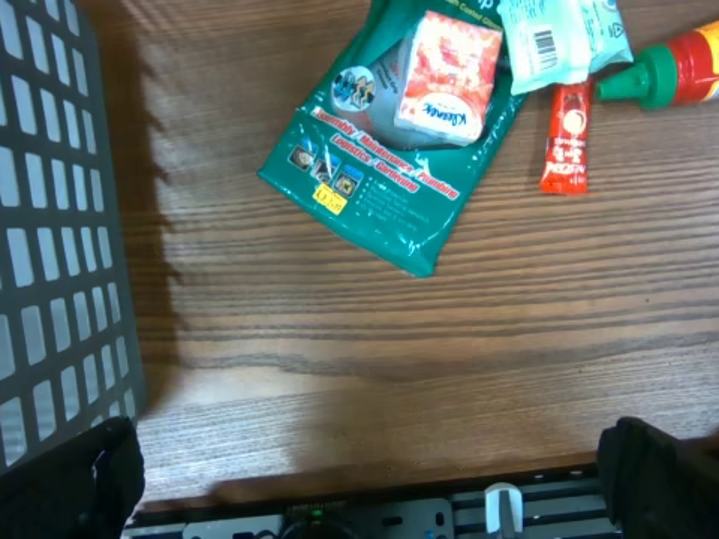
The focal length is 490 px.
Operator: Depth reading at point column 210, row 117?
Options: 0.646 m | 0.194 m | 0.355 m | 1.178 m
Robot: 0.355 m
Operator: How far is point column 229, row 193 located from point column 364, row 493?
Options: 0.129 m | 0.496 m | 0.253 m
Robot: 0.253 m
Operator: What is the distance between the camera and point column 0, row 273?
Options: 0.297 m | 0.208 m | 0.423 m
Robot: 0.208 m
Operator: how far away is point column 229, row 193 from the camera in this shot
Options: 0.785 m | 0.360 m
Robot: 0.360 m
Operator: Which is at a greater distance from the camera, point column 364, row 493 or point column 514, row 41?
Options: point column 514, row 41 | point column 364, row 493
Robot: point column 364, row 493
